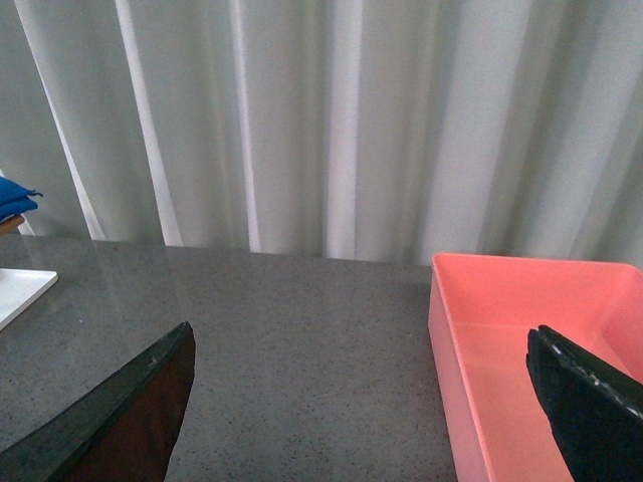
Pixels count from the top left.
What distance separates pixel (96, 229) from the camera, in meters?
0.736

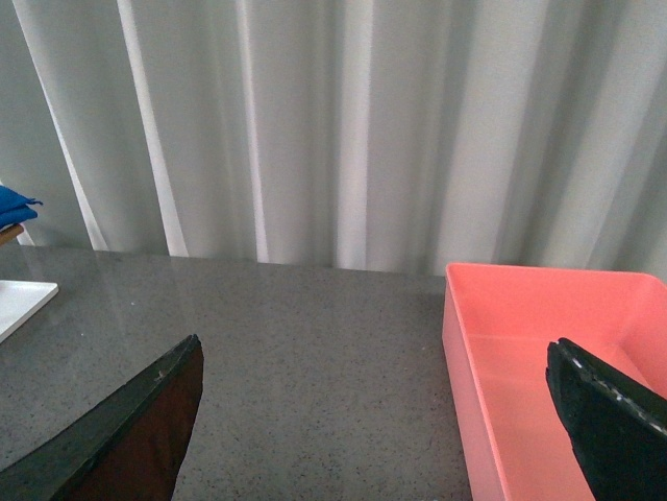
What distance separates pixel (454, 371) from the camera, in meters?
0.434

